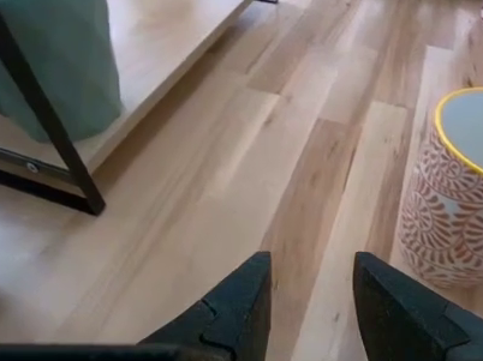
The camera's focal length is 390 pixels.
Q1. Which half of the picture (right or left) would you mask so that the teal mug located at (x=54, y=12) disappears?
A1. left

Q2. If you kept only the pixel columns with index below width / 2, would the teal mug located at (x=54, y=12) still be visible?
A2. yes

